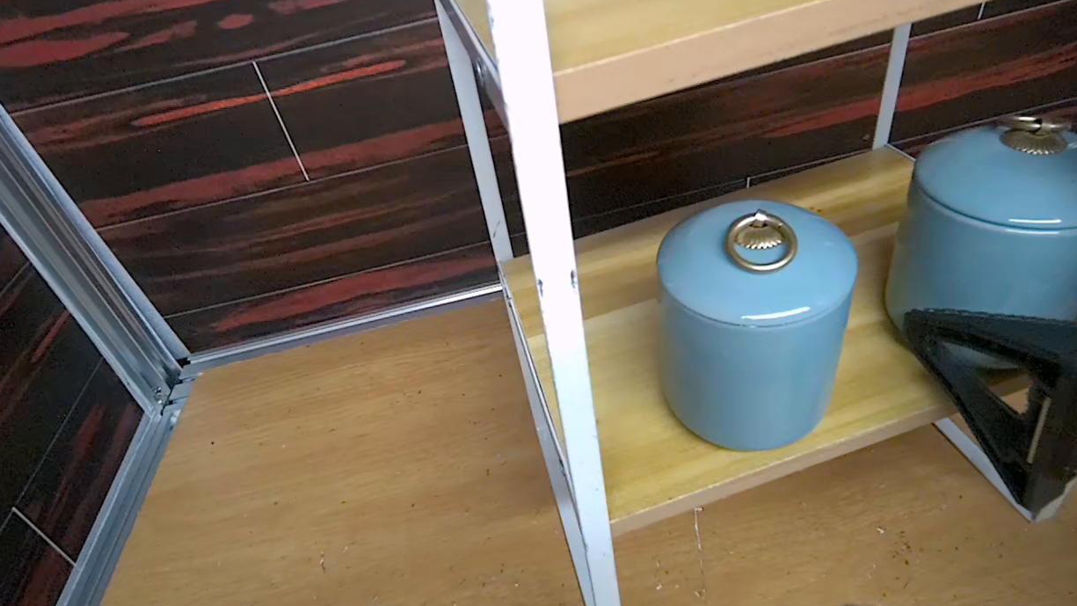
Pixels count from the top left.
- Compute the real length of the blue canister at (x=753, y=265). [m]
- 0.097 m
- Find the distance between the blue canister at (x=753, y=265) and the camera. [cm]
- 21.2 cm
